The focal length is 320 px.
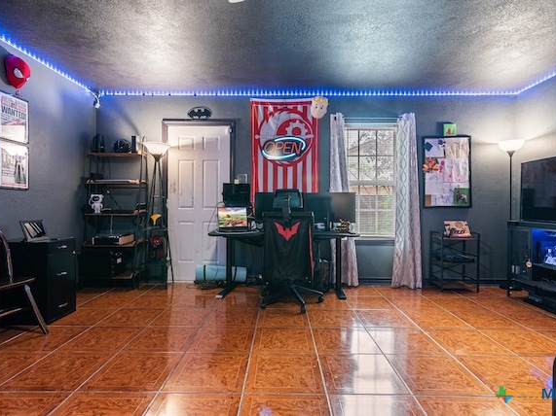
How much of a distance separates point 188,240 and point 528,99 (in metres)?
5.00

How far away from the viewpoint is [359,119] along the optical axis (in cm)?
459

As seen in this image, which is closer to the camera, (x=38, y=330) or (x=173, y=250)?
(x=38, y=330)

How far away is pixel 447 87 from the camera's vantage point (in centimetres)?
444

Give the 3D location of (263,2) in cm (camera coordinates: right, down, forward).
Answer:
(-12, -161, 252)

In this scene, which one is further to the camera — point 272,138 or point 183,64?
point 272,138

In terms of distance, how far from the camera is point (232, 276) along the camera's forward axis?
4.33 meters

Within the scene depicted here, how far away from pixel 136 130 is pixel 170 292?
92.0 inches

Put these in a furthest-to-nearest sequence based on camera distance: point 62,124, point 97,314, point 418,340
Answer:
point 62,124 > point 97,314 > point 418,340

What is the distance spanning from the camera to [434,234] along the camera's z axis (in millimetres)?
4510

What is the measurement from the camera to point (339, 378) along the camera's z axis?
2002 millimetres

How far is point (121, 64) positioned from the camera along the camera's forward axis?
365 centimetres

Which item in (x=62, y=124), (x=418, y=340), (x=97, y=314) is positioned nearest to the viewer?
(x=418, y=340)

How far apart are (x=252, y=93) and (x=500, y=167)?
365 cm

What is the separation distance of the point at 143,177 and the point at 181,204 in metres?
0.66

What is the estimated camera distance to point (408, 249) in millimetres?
4420

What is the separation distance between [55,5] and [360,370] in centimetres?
355

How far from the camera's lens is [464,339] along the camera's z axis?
2.65m

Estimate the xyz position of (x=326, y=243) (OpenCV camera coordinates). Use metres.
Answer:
(0.68, 0.49, 4.53)

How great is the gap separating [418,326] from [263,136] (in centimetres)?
302

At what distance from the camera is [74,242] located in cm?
331

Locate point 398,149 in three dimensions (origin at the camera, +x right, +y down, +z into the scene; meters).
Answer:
(1.68, -0.82, 4.55)

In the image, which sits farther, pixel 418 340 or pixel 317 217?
pixel 317 217
